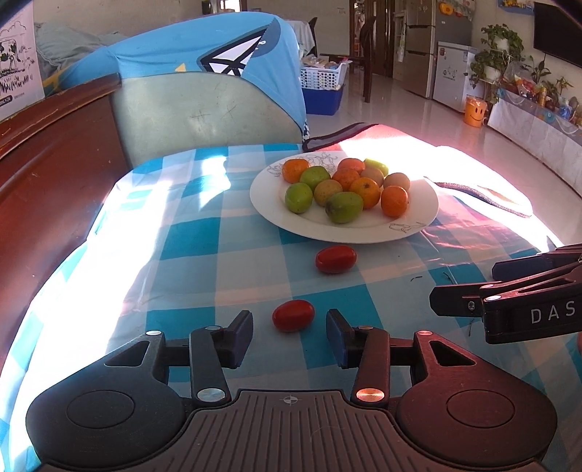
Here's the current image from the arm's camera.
Carrying the white plate at (373, 227) to the blue cover at (253, 46) means a horizontal move to the left in the frame.
the small red tomato at (294, 315) is the destination; in depth from the camera, the blue cover at (253, 46) goes closer
Toward the blue cover at (253, 46), the small red tomato at (294, 315) must move in the image in this vertical direction: up.
Shifting the white plate at (373, 227) onto where the small red tomato at (294, 315) is means going, along the camera's axes, 2.8 inches to the left, 2.4 inches down and 2.7 inches back.
